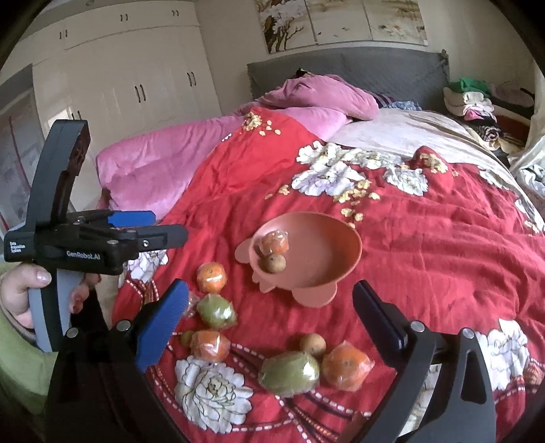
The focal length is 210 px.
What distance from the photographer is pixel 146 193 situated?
426 millimetres

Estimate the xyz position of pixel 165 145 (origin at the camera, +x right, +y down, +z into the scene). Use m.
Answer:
(-0.287, -0.217, 0.491)

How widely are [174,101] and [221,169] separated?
7.583ft

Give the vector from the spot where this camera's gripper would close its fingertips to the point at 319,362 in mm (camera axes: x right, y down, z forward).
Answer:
(44, 90, 29)

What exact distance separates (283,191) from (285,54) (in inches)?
88.96

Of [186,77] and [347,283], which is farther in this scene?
[186,77]

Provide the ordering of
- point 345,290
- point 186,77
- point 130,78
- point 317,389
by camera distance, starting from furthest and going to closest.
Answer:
point 186,77
point 130,78
point 345,290
point 317,389

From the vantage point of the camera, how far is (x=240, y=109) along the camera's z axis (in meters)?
1.127

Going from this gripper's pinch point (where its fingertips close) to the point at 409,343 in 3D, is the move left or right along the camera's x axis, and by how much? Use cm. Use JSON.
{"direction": "right", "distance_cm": 5.2}

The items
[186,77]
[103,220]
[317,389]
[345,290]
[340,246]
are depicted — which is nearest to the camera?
[317,389]

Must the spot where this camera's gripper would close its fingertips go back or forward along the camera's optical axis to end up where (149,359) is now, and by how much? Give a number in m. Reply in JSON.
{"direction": "back", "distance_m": 0.068}

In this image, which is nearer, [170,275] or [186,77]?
[170,275]

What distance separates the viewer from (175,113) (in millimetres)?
2081

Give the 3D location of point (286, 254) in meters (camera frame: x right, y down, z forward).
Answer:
(0.023, 0.042, 0.289)

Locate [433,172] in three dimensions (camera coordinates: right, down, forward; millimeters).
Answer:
(354, -114, 339)

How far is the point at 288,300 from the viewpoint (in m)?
0.225

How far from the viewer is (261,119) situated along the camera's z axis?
53.1 cm

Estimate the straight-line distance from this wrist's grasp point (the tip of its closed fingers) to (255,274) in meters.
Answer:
0.122

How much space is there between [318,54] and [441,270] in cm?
215.6

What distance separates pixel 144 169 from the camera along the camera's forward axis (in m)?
0.461

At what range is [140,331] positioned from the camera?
6.4cm

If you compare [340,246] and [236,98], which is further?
[236,98]

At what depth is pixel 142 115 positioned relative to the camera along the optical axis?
176.1 centimetres

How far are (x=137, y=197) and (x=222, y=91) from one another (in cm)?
265.8

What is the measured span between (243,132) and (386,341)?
540 mm

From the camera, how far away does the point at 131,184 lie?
1.397ft

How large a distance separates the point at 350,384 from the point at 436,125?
119.1 cm
